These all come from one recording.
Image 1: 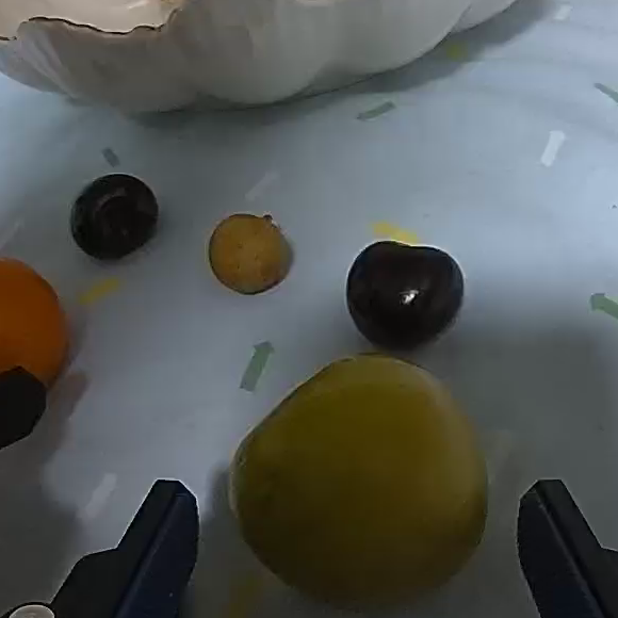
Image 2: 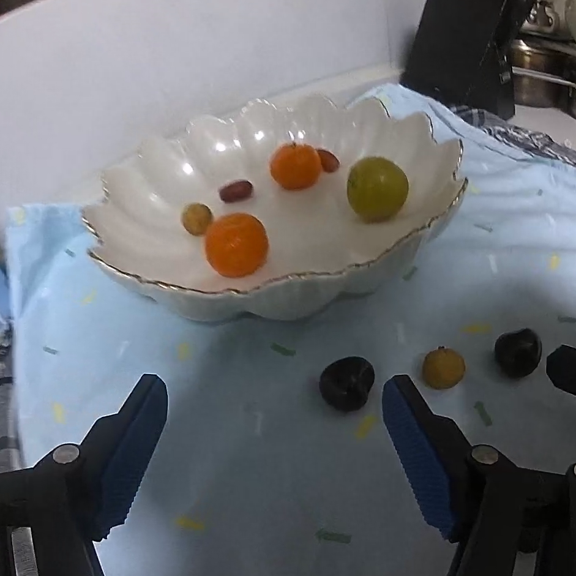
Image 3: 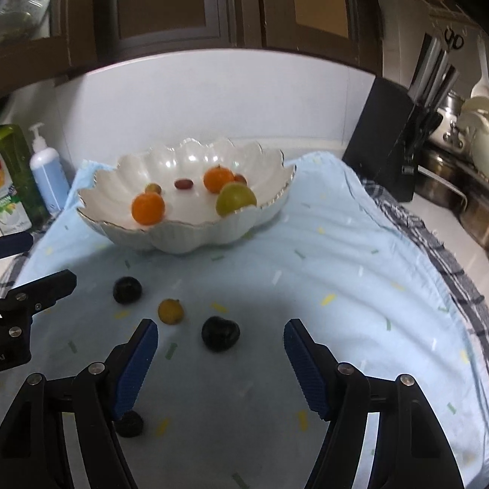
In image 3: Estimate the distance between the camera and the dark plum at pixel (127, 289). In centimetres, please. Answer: 20.0 cm
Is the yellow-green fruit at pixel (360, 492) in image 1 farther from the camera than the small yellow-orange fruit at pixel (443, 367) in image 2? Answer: no
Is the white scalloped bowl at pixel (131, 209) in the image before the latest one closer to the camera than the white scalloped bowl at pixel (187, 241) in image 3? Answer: no
